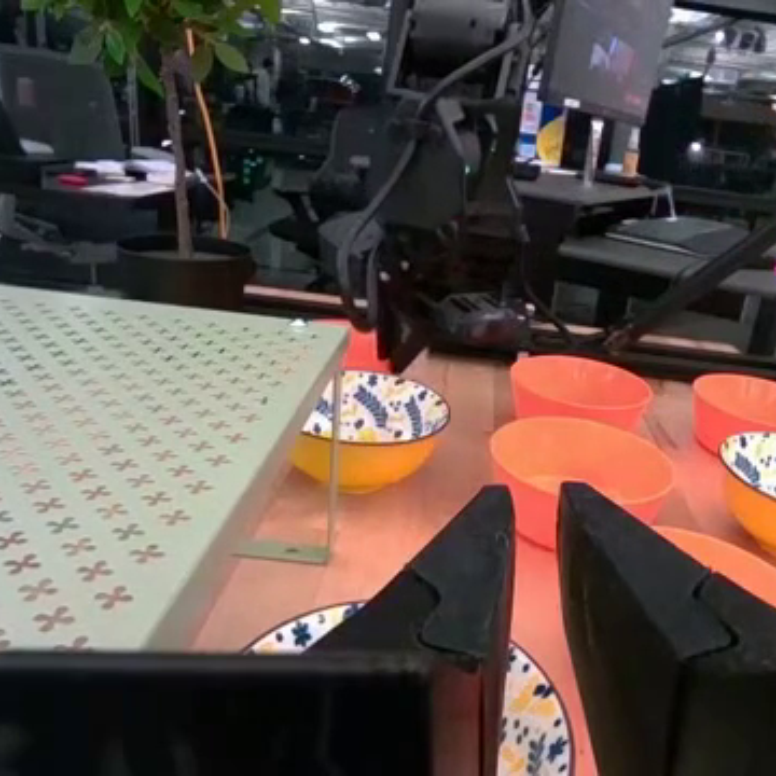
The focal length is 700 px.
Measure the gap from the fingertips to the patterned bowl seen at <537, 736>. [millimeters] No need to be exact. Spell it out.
One hundred fifty-eight millimetres
